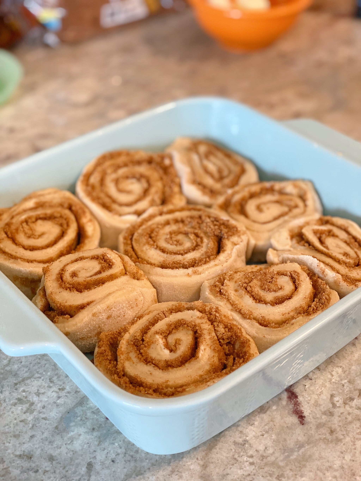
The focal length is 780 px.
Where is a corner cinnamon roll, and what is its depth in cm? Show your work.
Pixel: (174, 350)
Edges: (95, 363), (250, 337)
Apparent size = √((250 - 95)² + (363 - 337)²) = 157 px
Physical size ≈ 7.9 cm
Distance = focal length × physical size / apparent size = 780 × 7.9 / 157 = 39.2 cm
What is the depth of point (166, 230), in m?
0.48
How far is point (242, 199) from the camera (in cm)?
51.6
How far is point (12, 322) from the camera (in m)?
0.38
